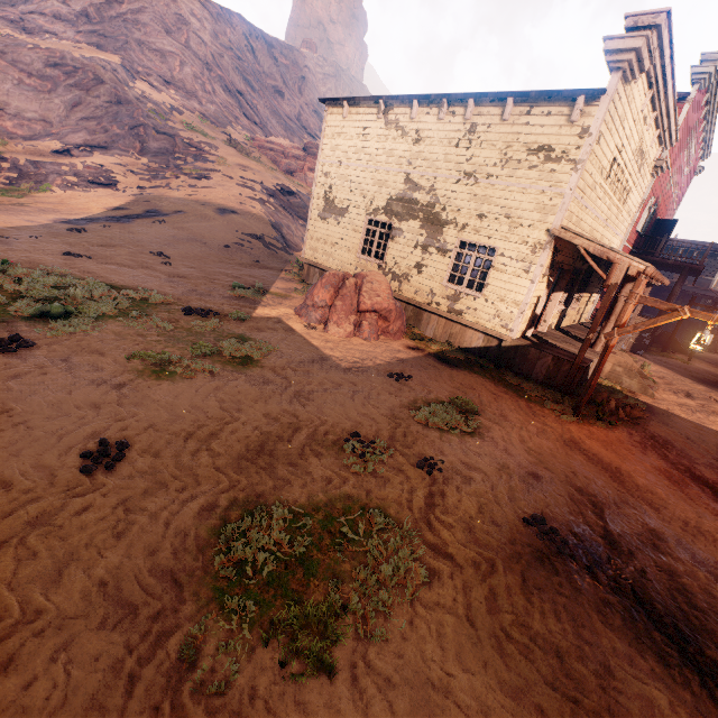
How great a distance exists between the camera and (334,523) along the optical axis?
4105mm

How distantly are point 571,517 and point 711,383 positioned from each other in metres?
16.7

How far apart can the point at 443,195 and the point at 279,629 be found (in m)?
11.8

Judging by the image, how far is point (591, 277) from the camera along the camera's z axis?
15.0 meters

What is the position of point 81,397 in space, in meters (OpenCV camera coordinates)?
(-4.03, 0.56, 5.21)

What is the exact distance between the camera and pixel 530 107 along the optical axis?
9.54 meters

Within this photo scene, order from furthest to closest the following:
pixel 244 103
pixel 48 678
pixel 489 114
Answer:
1. pixel 244 103
2. pixel 489 114
3. pixel 48 678

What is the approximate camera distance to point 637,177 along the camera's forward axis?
44.9ft

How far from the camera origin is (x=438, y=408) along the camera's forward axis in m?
7.20

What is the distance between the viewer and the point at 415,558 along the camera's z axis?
12.9 ft

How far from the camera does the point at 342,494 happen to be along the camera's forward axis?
4547 mm

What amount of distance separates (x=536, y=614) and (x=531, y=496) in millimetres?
2018

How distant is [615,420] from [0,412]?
38.0ft

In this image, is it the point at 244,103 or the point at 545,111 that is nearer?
the point at 545,111

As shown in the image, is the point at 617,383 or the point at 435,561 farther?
the point at 617,383

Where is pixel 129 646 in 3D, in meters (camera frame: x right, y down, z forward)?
(-1.68, 2.11, 2.63)

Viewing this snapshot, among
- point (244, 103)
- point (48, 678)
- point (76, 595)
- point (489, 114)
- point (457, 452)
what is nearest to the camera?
point (48, 678)

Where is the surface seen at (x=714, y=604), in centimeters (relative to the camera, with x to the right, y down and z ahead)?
(423, 292, 427)

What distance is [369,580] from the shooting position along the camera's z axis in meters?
3.50

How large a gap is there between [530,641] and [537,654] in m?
0.11

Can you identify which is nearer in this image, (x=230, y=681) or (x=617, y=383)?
(x=230, y=681)

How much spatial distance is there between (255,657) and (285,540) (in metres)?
1.06

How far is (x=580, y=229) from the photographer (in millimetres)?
11055
